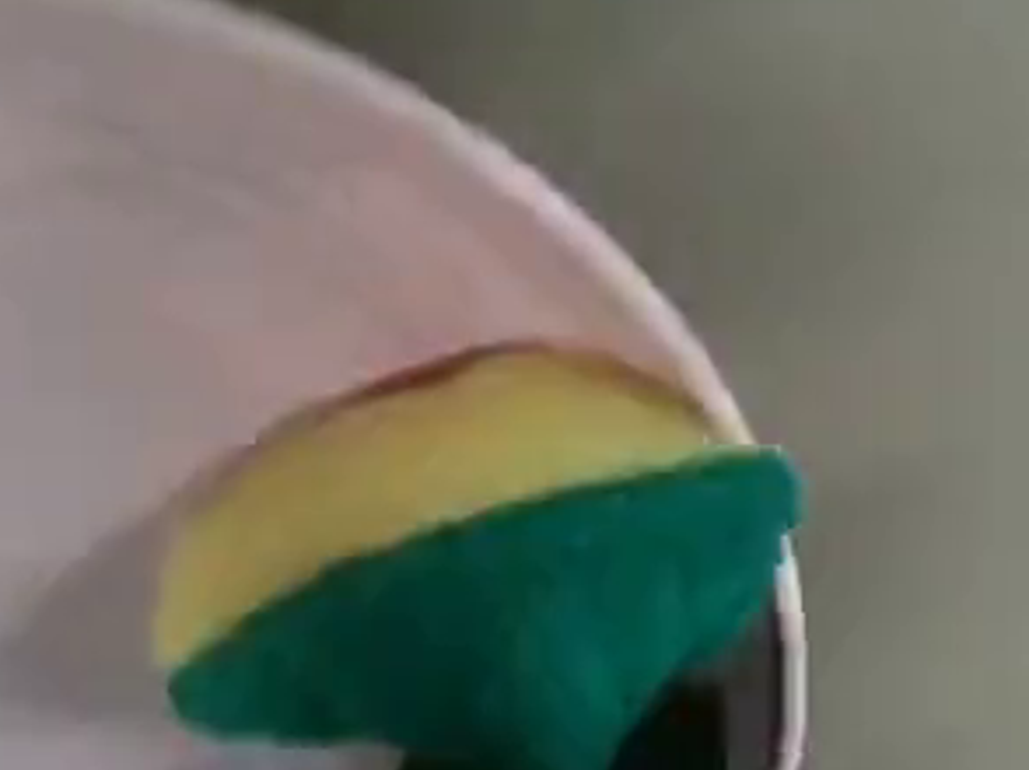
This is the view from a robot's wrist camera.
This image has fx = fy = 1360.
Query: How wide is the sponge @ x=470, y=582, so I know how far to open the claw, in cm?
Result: Approximately 5.9 centimetres
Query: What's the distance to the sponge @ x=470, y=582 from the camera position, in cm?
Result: Approximately 13.4 centimetres
